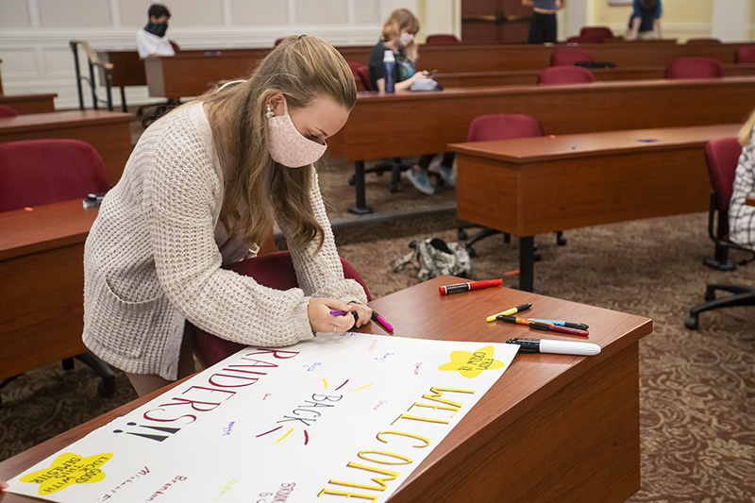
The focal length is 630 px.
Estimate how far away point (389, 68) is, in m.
4.387
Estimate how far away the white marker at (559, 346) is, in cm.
97.4
